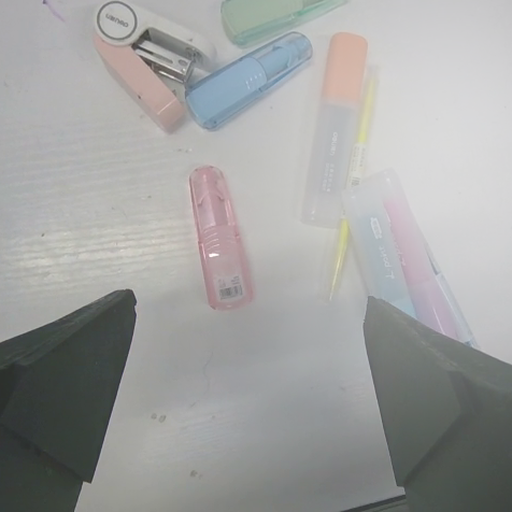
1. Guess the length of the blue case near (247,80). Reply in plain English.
Tip to tip, the blue case near (247,80) measures about 3.4 inches.
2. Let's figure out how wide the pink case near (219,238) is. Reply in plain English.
Edge to edge, the pink case near (219,238) spans 1.0 inches.
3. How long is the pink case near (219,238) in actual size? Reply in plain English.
Lengthwise, the pink case near (219,238) comes in at around 3.3 inches.
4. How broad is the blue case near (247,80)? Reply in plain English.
The span of the blue case near (247,80) from edge to edge is 1.0 inches.
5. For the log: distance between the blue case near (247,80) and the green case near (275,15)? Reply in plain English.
Measured point to point, the blue case near (247,80) and the green case near (275,15) are 1.7 inches apart.
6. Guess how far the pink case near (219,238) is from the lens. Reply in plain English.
From where the picture was taken, the pink case near (219,238) is about 9.6 inches away.
